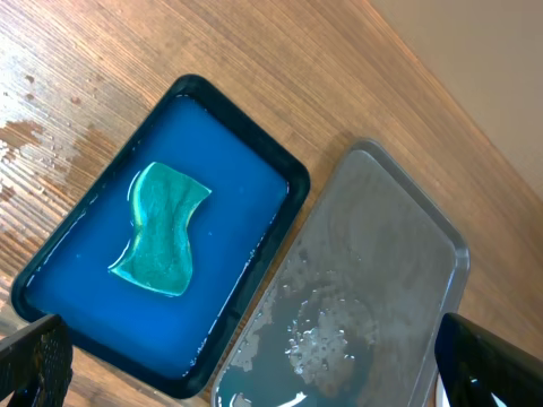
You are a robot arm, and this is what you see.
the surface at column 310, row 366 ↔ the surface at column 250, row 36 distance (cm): 40.8
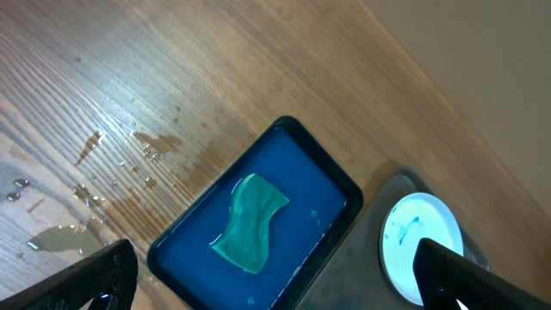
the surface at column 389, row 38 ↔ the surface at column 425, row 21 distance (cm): 7.2
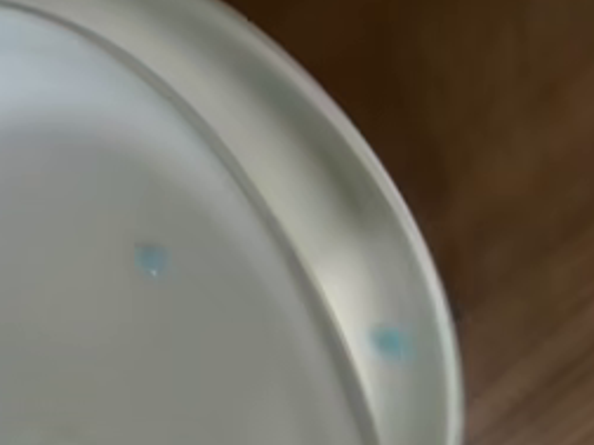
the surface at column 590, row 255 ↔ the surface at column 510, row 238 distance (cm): 1.7
